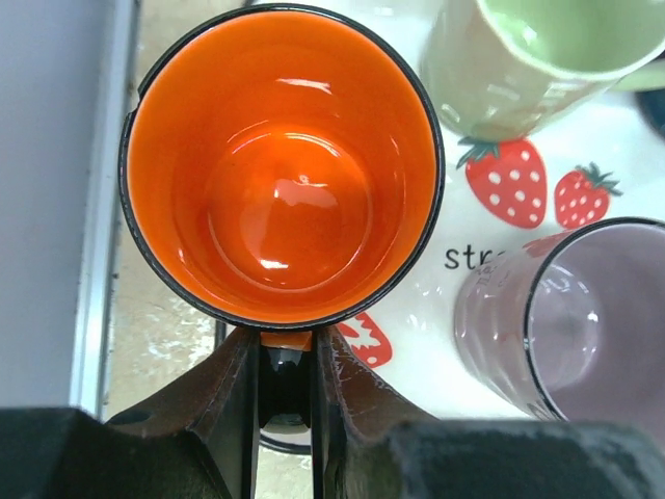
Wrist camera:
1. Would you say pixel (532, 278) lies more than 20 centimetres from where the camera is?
nope
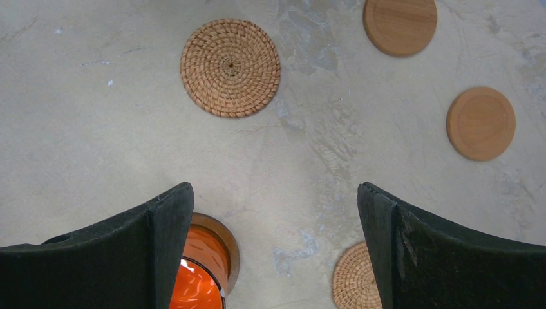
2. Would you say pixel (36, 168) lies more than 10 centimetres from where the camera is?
yep
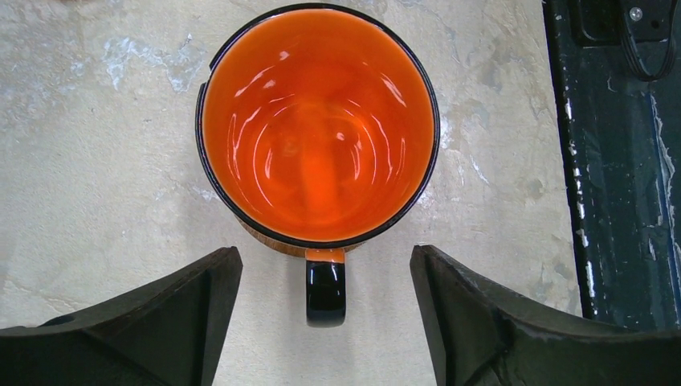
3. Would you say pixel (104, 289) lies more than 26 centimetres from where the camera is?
nope
